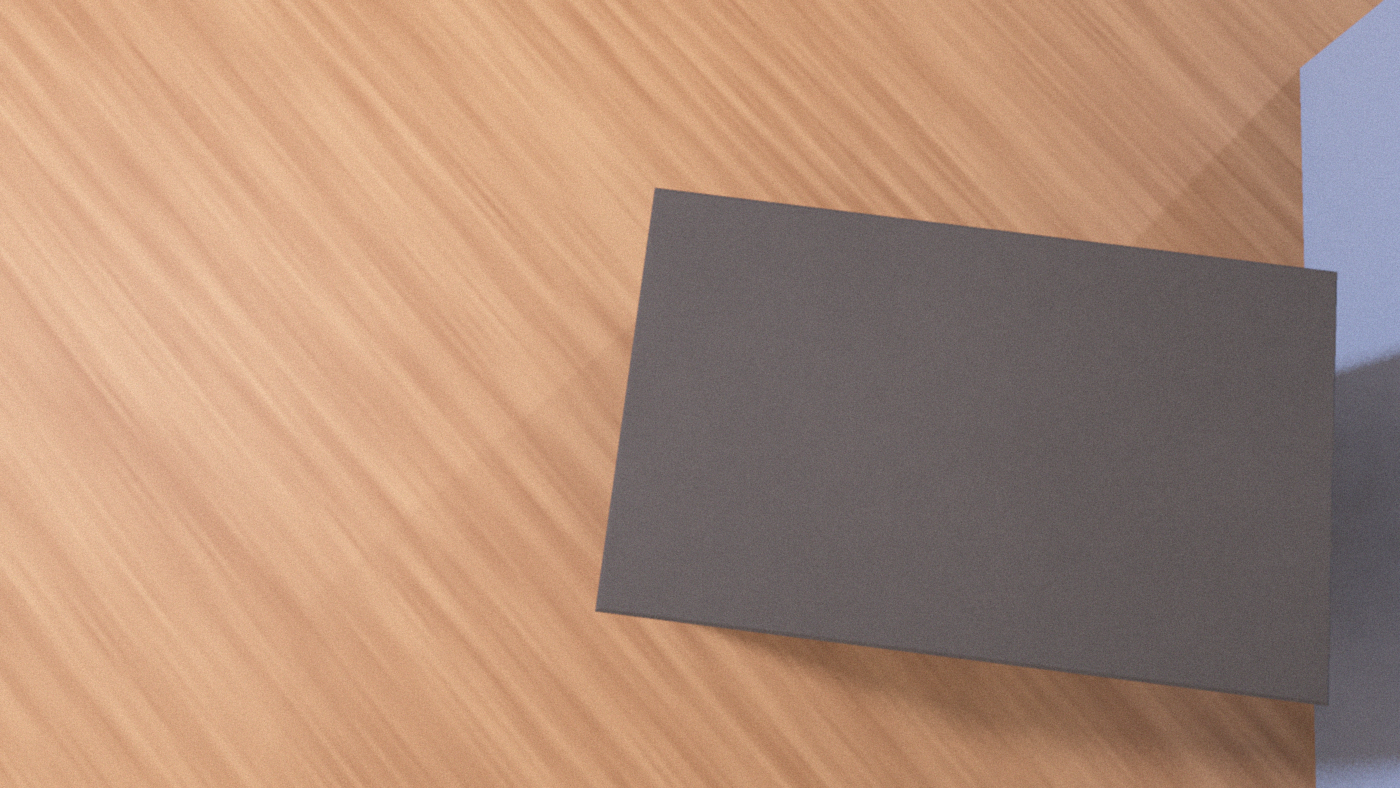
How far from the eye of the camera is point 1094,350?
193 mm

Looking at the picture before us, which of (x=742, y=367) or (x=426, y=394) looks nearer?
(x=742, y=367)

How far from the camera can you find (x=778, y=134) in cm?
28.9

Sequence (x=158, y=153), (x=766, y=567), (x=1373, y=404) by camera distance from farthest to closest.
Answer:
(x=158, y=153)
(x=1373, y=404)
(x=766, y=567)

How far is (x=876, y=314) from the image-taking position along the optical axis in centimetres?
19.4

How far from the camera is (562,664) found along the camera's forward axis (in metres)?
0.26

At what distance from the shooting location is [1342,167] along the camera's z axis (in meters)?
0.27

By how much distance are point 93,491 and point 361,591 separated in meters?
0.08

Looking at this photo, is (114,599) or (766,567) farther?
(114,599)

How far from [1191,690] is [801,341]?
159 millimetres

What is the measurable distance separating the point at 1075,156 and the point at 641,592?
0.19 meters

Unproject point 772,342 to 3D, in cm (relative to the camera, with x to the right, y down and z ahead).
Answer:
(1.4, -1.0, 19.3)

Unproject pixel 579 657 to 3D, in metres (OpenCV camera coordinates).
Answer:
(-0.032, 0.070, 0.264)

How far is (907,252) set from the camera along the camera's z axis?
0.644ft

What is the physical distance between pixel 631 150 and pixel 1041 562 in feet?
0.55

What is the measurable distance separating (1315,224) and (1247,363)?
118mm

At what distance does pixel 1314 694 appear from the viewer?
0.18m

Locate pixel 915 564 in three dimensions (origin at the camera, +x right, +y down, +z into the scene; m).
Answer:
(0.040, 0.032, 0.186)

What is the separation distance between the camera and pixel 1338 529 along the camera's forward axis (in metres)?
0.26

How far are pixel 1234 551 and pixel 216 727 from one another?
0.25 meters

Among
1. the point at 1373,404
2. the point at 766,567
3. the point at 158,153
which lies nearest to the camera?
the point at 766,567

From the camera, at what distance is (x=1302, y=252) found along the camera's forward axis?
0.934ft

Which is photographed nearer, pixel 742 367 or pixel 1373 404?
pixel 742 367
